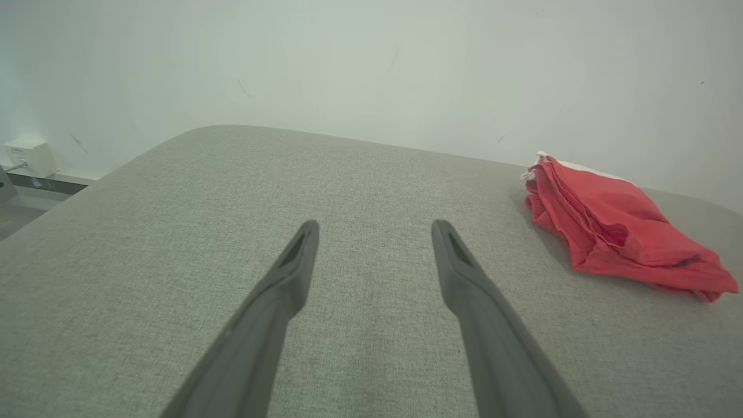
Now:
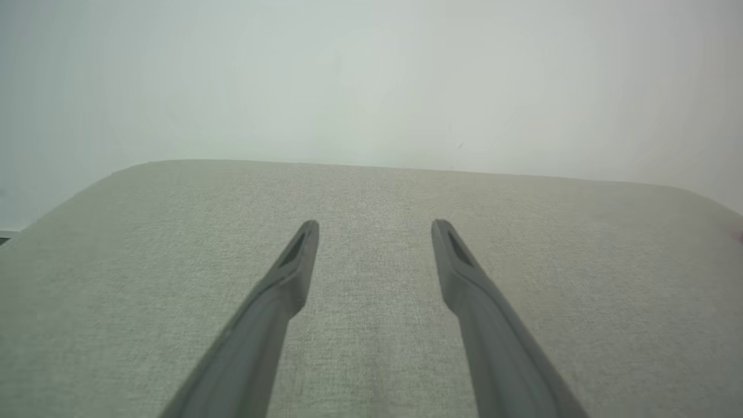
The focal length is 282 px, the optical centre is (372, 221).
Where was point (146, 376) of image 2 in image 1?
[249, 274]
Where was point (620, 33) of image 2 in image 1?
[670, 45]
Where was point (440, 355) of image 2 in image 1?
hidden
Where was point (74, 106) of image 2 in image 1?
[152, 69]
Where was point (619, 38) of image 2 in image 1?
[669, 50]
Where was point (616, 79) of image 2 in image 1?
[662, 89]
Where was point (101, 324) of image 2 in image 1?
[208, 236]
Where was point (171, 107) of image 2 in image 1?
[239, 78]
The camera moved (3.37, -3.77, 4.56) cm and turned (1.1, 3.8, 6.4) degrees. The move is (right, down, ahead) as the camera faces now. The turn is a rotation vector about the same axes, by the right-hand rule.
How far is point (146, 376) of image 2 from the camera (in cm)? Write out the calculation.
In image 1: (249, 274)
Lens distortion: too large to triangulate
Depth by eye ≈ 16.2 cm
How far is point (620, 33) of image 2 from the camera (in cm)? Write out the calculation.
In image 1: (670, 45)
Lens distortion: too large to triangulate
Depth by eye ≈ 50.6 cm
